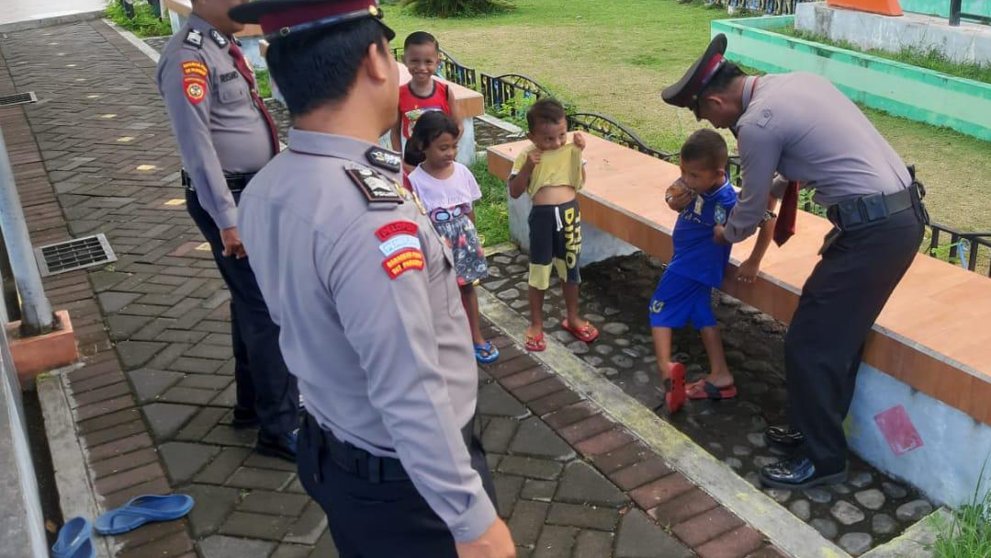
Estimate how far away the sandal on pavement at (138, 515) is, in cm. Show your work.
Opposite edges: (93, 526), (193, 499)
Actual span ≈ 38.5 cm
Span in pixels = √((193 - 93)² + (526 - 499)²) = 104 px
Focal length ≈ 910 px
Distance = focal length · actual span / span in pixels = 910 · 38.5 / 104 = 336.9 cm
